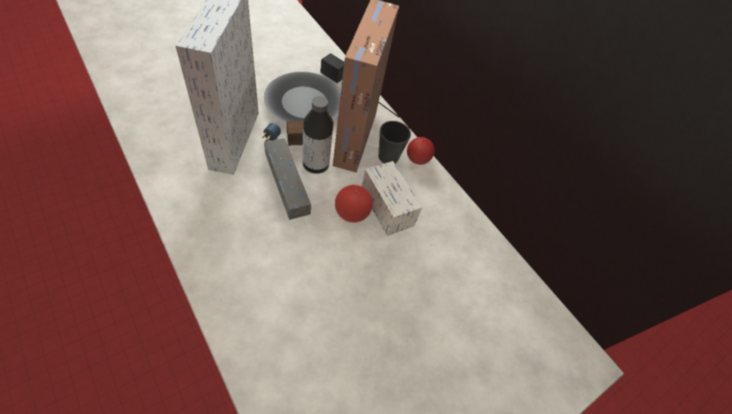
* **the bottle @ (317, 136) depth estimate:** 83.0 centimeters
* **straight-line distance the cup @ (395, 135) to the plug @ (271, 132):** 27.6 centimeters
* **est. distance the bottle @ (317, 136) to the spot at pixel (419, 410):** 52.0 centimeters
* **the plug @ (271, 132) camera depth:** 93.3 centimeters
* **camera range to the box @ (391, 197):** 82.8 centimeters
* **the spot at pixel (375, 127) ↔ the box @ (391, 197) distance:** 26.9 centimeters
